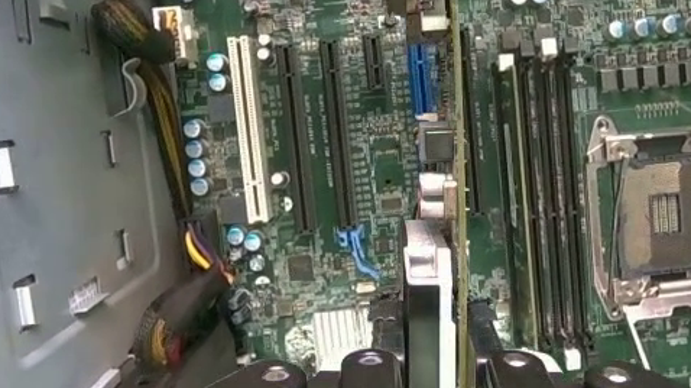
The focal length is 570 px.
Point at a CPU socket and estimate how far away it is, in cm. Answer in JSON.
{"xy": [662, 213], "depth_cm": 28.1}
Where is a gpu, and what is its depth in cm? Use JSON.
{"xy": [431, 268], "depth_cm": 13.8}
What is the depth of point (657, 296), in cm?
27.8
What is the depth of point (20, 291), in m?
0.15
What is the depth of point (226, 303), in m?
0.27
